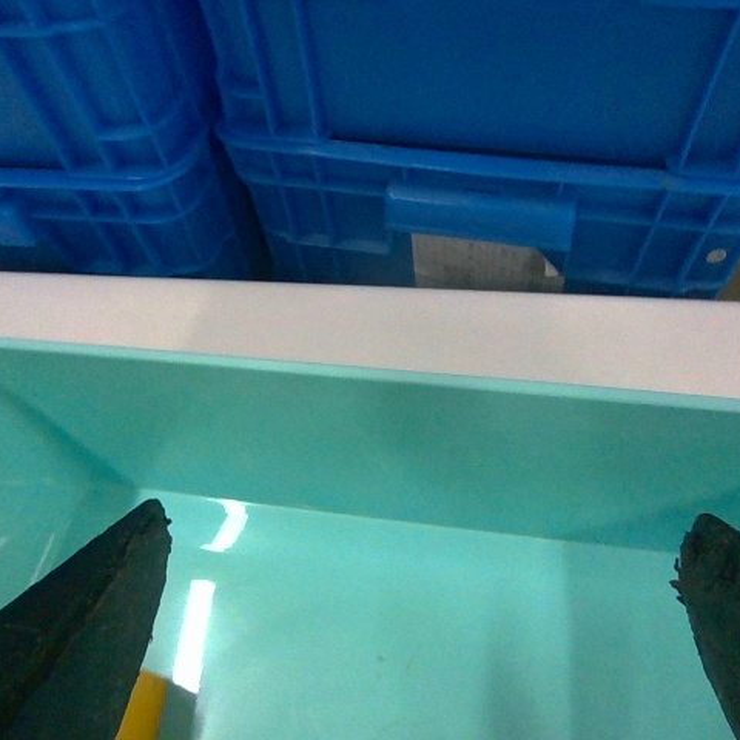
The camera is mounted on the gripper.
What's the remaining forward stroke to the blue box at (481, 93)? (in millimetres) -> 264 mm in the pointing direction.
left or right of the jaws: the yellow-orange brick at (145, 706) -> Left, that's it.
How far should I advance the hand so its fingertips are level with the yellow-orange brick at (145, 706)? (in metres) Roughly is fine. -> I'd say 0.05 m.
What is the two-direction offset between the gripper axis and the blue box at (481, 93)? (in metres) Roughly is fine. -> Go 0.04 m right and 0.04 m up.
